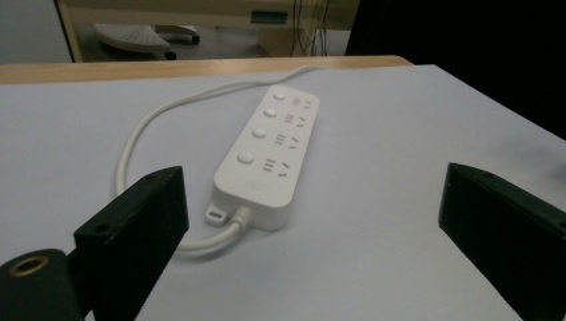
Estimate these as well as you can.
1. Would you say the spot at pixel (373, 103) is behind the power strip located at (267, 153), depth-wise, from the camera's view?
Yep
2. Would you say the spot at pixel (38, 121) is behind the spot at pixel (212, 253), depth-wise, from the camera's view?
Yep
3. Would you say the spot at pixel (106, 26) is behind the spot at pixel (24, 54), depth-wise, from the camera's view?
Yep
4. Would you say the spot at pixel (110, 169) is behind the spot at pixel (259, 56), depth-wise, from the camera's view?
Nope
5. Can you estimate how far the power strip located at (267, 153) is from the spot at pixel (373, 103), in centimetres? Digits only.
26.5
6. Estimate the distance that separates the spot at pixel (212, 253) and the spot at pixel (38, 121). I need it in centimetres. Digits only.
23.4
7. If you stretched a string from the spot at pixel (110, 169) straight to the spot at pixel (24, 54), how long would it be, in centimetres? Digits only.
127.0
